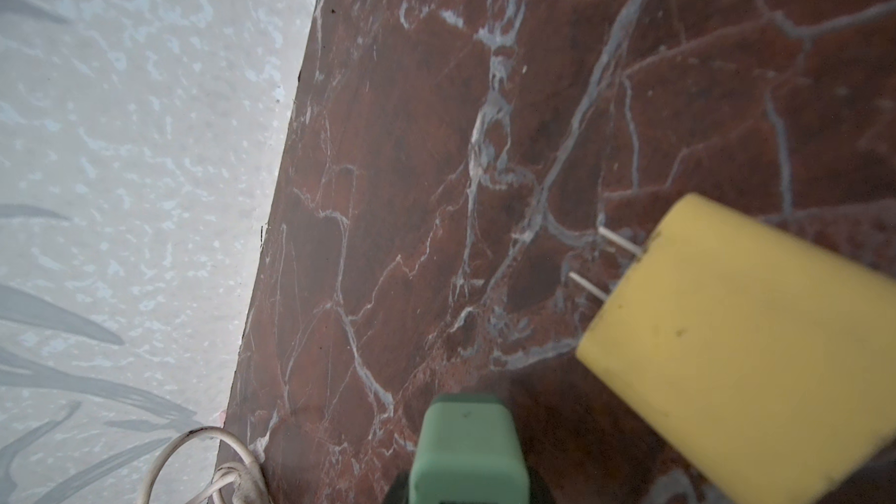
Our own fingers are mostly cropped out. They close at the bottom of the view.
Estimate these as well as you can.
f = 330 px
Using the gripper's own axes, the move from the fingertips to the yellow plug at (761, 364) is 4.9 centimetres to the right, 5.3 centimetres up and 1.8 centimetres back.
